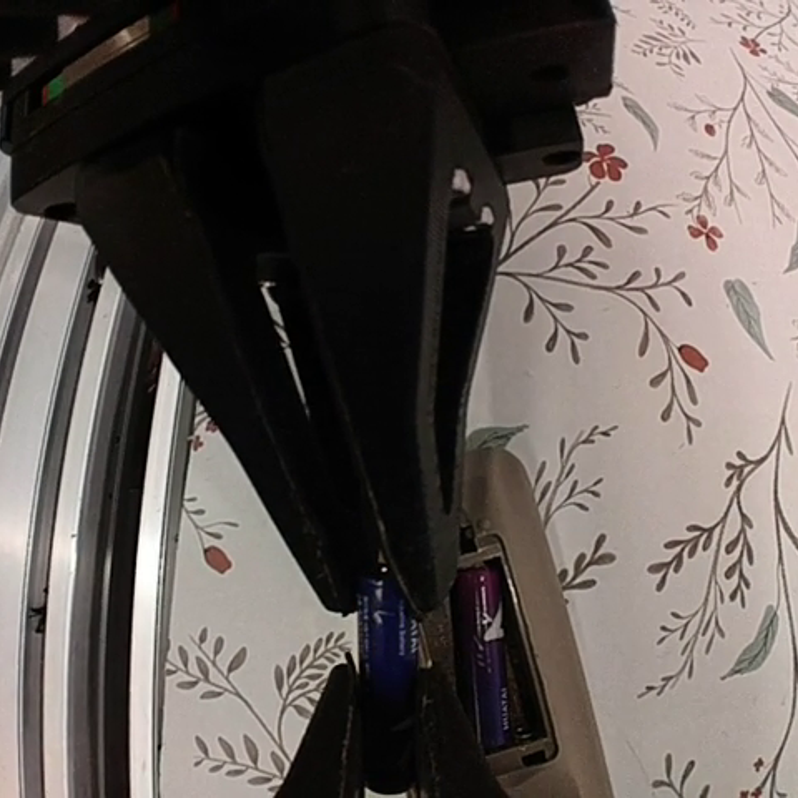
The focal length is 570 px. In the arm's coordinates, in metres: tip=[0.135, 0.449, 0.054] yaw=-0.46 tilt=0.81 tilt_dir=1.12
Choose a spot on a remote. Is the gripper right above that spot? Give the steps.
Remote: pixel (557, 665)
Going straight down, the gripper lands at: (389, 684)
Error right in the image: about 0.038 m
Error up in the image: about -0.002 m
Image right, in the arm's axes = (cos(yaw), sin(yaw)) = (cos(-0.46), sin(-0.46)) = (0.896, -0.444)
Image up, in the arm's axes = (-sin(yaw), cos(yaw)) = (0.444, 0.896)
Move = error right * image right + error up * image up = 0.038 * (0.896, -0.444) + (-0.002) * (0.444, 0.896) = (0.033, -0.019) m
New position = tip + move = (0.135, 0.449) + (0.033, -0.019) = (0.168, 0.430) m
Length of the move = sqrt(0.033^2 + (-0.019)^2) = 0.038 m
Lined up (within 0.02 m)? 0.038 >= 0.02, so no
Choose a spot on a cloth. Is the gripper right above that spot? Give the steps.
Cloth: pixel (712, 414)
Going straight down, the gripper lands at: (389, 684)
Error right in the image: about 0.101 m
Error up in the image: about 0.064 m
Image right, in the arm's axes = (cos(yaw), sin(yaw)) = (cos(-0.46), sin(-0.46)) = (0.896, -0.444)
Image up, in the arm's axes = (-sin(yaw), cos(yaw)) = (0.444, 0.896)
Move = error right * image right + error up * image up = 0.101 * (0.896, -0.444) + 0.064 * (0.444, 0.896) = (0.119, 0.012) m
New position = tip + move = (0.135, 0.449) + (0.119, 0.012) = (0.254, 0.461) m
Length of the move = sqrt(0.119^2 + 0.012^2) = 0.120 m
Lined up (within 0.02 m)? 0.120 >= 0.02, so no
